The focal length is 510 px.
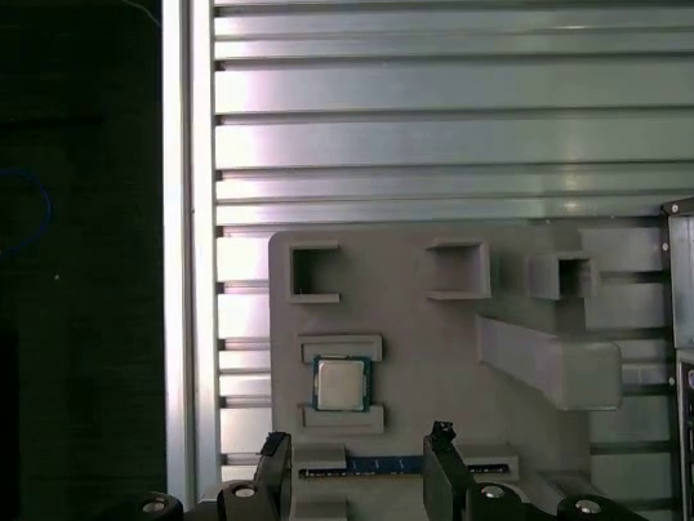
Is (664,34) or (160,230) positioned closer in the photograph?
(664,34)

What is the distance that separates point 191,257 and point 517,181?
9.45 inches

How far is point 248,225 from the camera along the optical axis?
36.3 cm

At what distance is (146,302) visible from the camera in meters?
1.198

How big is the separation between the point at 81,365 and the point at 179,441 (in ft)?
3.256

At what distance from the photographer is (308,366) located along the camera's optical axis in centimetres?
35.2

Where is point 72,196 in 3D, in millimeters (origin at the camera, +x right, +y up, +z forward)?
(-663, 155, 1203)

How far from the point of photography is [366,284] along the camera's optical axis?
355 millimetres

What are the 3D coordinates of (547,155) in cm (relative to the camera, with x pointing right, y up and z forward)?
(14.3, 7.5, 36.9)

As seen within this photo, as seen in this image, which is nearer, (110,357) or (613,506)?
(613,506)

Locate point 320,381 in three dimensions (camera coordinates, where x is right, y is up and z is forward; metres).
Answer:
(-0.018, -0.080, 0.339)

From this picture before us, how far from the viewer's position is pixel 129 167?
3.952 feet

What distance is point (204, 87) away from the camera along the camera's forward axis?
0.361 meters

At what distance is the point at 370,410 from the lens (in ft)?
1.125

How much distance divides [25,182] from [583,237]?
127.9cm

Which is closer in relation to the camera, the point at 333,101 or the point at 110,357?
the point at 333,101

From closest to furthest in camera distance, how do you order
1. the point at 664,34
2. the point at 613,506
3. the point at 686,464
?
the point at 613,506 → the point at 686,464 → the point at 664,34

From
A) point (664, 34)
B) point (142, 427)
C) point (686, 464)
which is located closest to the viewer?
point (686, 464)

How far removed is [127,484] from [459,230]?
1167 mm

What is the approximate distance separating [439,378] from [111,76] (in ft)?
3.893

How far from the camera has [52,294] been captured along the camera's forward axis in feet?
3.924

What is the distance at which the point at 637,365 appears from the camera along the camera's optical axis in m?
0.369

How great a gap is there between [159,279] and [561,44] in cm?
104.3
